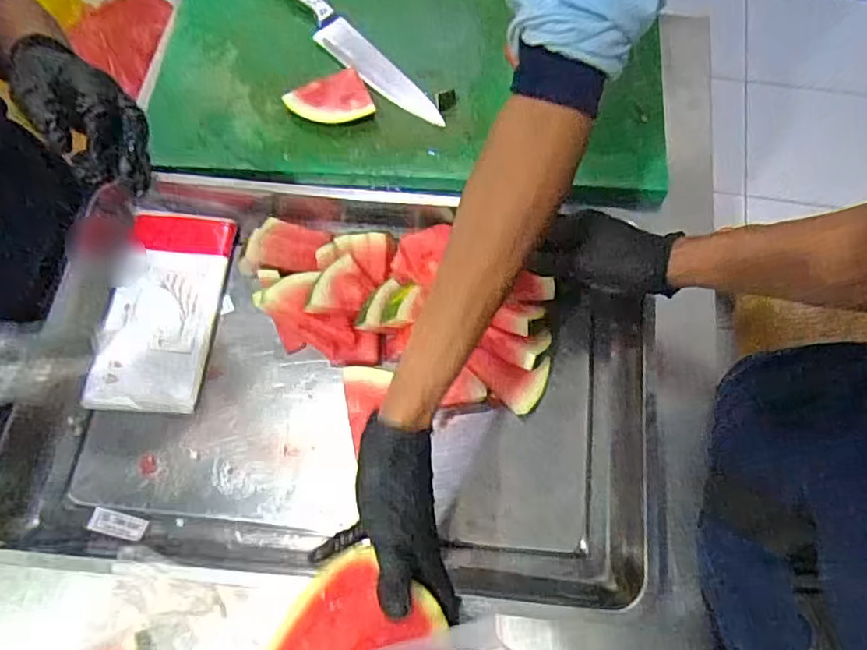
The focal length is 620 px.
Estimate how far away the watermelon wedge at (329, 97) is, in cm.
71.0
